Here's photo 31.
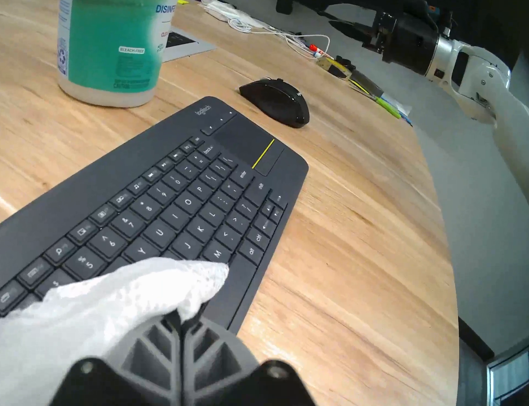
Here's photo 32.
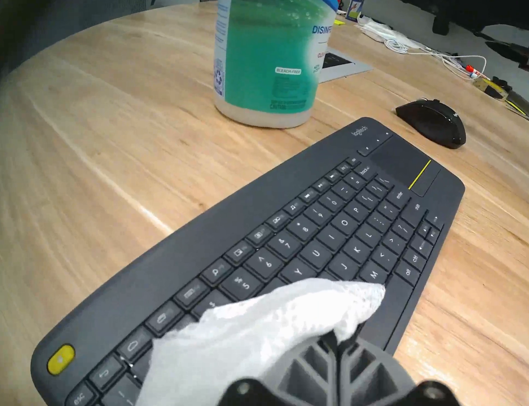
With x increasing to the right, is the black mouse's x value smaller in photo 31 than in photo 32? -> yes
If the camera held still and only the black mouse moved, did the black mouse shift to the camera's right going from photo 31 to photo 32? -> yes
